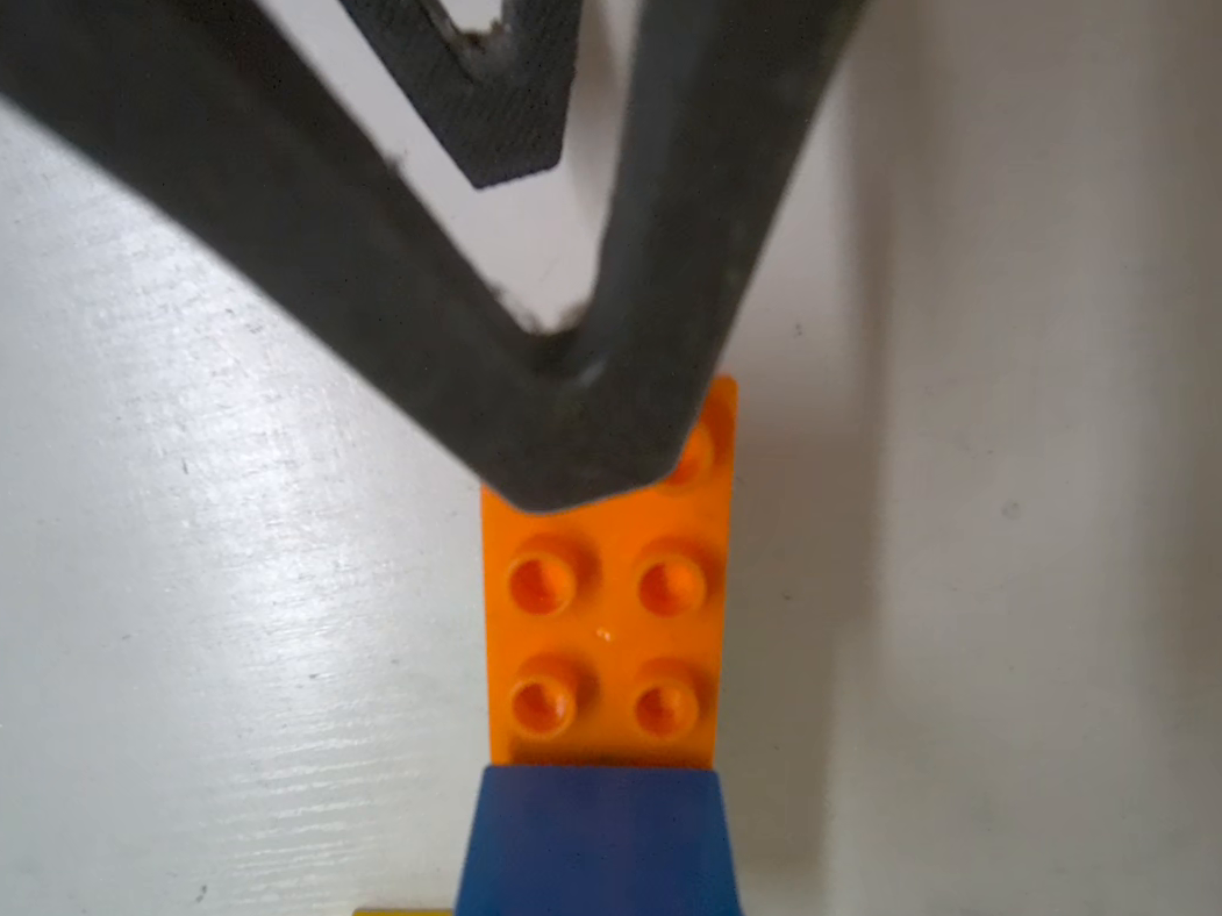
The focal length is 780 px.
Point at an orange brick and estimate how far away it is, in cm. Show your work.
Pixel: (604, 580)
Endpoints: (484, 568), (724, 572)
Size in the image = sqrt((724 - 484)**2 + (572 - 568)**2) = 240 px
Real size ~ 3.0 cm
Distance from the camera = focal length * real size / size in the image = 780 * 3.0 / 240 = 9.8 cm
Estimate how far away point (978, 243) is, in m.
0.145
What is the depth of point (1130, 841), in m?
0.188
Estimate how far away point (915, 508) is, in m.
0.161
